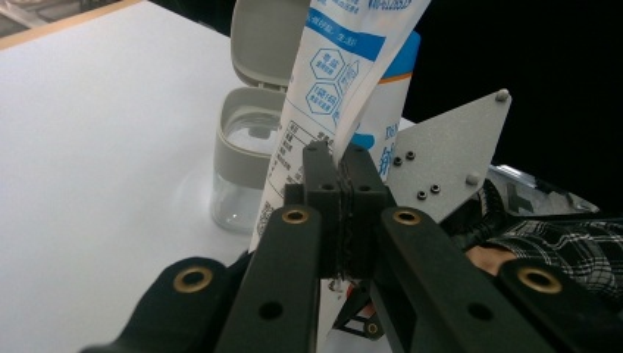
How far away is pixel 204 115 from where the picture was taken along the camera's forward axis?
37.4 cm

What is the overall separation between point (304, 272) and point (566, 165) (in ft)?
5.330

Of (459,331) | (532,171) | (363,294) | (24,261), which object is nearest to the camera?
(459,331)

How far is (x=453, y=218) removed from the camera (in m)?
0.165

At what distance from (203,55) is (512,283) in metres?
0.476

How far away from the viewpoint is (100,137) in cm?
31.4

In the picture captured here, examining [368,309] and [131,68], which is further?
[131,68]

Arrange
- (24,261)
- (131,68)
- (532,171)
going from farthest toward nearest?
(532,171) > (131,68) > (24,261)

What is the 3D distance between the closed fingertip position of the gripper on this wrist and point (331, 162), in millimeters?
11

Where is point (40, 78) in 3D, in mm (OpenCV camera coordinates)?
(-294, -106, 343)

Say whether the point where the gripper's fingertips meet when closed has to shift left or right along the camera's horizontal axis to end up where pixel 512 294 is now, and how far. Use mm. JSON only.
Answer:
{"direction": "right", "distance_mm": 28}

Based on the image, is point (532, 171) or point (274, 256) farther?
point (532, 171)

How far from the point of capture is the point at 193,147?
33.7 cm

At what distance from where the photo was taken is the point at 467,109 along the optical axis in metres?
0.165

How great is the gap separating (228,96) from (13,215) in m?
0.190

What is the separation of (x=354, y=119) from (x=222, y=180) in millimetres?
157

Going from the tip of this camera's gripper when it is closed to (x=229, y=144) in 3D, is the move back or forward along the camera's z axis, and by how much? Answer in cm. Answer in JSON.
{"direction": "forward", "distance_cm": 9.9}

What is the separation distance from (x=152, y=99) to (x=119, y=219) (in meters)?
0.164

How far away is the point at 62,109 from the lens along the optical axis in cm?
32.4

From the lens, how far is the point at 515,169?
148.5 cm

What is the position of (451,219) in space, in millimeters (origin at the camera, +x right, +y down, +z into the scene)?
(73, 23, 166)

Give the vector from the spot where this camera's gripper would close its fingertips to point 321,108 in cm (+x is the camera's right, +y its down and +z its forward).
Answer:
(-0.6, -2.9, 1.5)

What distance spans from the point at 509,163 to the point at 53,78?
163.3 cm

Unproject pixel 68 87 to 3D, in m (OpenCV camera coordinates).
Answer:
(-0.266, -0.097, 0.345)

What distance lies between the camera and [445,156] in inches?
6.04

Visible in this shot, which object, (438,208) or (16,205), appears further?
(16,205)

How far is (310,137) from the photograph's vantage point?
0.446 feet
